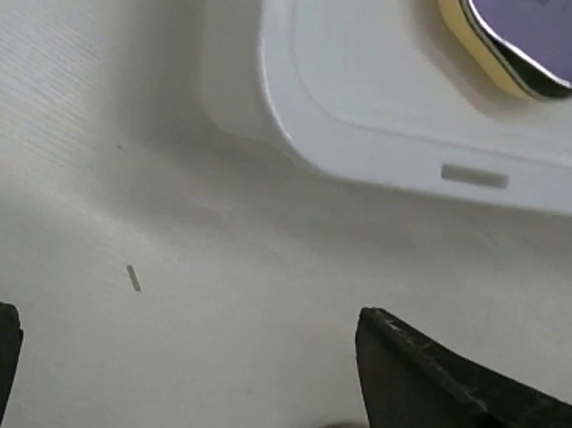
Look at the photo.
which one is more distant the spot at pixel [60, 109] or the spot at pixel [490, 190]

spot at pixel [60, 109]

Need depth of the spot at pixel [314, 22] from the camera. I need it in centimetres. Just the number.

40.4

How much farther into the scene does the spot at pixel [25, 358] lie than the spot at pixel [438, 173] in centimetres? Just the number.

5.4

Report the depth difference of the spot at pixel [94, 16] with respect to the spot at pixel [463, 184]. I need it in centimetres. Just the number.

6.4

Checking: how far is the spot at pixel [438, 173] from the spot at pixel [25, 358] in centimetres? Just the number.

23.4

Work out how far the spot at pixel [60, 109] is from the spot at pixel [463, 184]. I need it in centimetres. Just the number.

21.2

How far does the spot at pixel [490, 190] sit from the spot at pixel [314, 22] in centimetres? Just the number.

18.2

